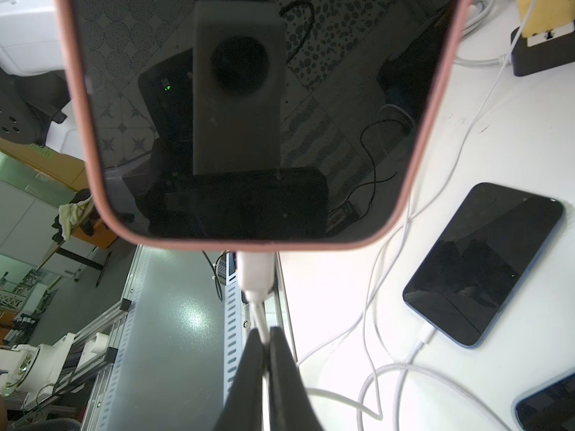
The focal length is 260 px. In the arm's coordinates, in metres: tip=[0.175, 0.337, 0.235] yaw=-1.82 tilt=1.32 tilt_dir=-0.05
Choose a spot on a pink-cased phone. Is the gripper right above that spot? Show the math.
Pink-cased phone: at (166, 243)
Going straight down, the gripper lands at: (432, 419)
Error right in the image ~ 0.013 m (measured parallel to the ground, though from here the point appears left of the landing spot)
Error up in the image ~ 0.004 m
Image right, in the arm's axes = (cos(yaw), sin(yaw)) = (cos(-1.82), sin(-1.82)) = (-0.247, -0.969)
Image up, in the arm's axes = (-sin(yaw), cos(yaw)) = (0.969, -0.247)
Move = error right * image right + error up * image up = 0.013 * (-0.247, -0.969) + 0.004 * (0.969, -0.247) = (0.001, -0.014) m
Goal = tip + move = (0.175, 0.337) + (0.001, -0.014) = (0.176, 0.323) m
Length of the move = sqrt(0.001**2 + (-0.014)**2) = 0.014 m
Lined up (within 0.02 m)? 0.014 < 0.02, so yes
